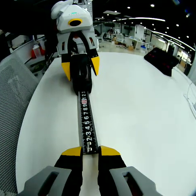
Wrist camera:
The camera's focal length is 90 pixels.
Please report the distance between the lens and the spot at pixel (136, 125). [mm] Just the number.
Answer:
155
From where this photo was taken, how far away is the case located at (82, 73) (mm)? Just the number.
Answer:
184
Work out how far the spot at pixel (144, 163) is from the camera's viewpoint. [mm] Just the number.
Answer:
102
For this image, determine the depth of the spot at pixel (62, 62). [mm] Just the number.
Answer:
186
